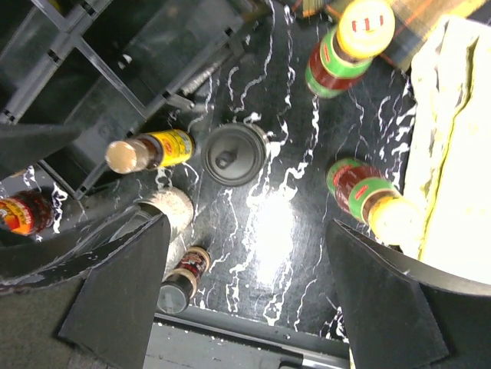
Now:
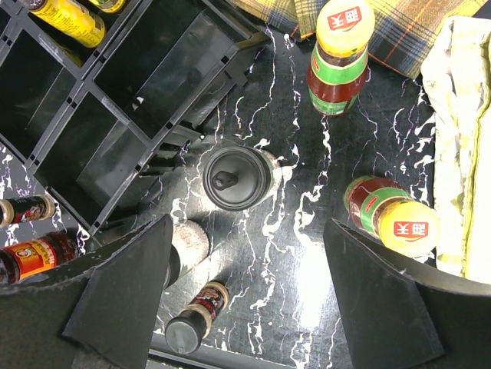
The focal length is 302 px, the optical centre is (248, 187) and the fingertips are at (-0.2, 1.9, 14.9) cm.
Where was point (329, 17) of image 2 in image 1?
[353, 20]
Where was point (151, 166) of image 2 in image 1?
[142, 133]
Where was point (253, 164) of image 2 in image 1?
[252, 144]
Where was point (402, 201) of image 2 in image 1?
[393, 196]
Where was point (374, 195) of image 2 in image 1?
[364, 184]
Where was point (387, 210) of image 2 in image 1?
[378, 202]
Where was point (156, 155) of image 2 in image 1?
[148, 122]
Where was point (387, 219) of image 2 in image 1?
[379, 211]
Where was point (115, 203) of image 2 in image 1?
[103, 170]
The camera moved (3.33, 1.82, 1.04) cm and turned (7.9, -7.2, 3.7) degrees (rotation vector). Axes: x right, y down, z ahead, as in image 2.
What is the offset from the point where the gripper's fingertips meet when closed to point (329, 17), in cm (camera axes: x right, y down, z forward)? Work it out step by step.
Match in image 1: (353, 20)
Lens distortion: small
With the camera's turn undone = (353, 20) rotated by (-7.9, 7.2, -3.7) degrees = (379, 57)
Disparity in x = 379 - 329 = 50 px
Pixels from centre = 379 - 248 = 131 px
Depth = (focal length * move right - pixels from centre * move ahead) / disparity = (302 * 3.33 - 131 * 1.04) / 50 = (1005.66 - 136.24) / 50 = 869.42 / 50 = 17.4 cm
Right of the camera = (x - centre x) * depth / focal length = (329 - 248) * 17.4 / 302 = 4.7 cm
Down from the camera = (y - centre y) * depth / focal length = (17 - 187) * 17.4 / 302 = -9.8 cm
Offset = (right, down, depth) - fingertips = (4.7, -9.8, 17.4) - (-0.2, 1.9, 14.9) = (4.9, -11.7, 2.5) cm
Between the fingers? no
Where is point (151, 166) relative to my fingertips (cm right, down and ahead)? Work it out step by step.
Match in image 1: (142, 133)
Lens distortion: small
With the camera's turn undone = (142, 133) rotated by (-7.9, 7.2, -3.7) degrees = (182, 182)
Disparity in x = 182 - 151 = 31 px
Pixels from centre = 182 - 248 = -66 px
Depth = (focal length * move right - pixels from centre * move ahead) / disparity = (302 * 3.33 - (-66) * 1.04) / 31 = (1005.66 - (-68.64)) / 31 = 1074.3 / 31 = 34.7 cm
Right of the camera = (x - centre x) * depth / focal length = (151 - 248) * 34.7 / 302 = -11.1 cm
Down from the camera = (y - centre y) * depth / focal length = (166 - 187) * 34.7 / 302 = -2.4 cm
Offset = (right, down, depth) - fingertips = (-11.1, -2.4, 34.7) - (-0.2, 1.9, 14.9) = (-10.9, -4.3, 19.8) cm
Between the fingers? no
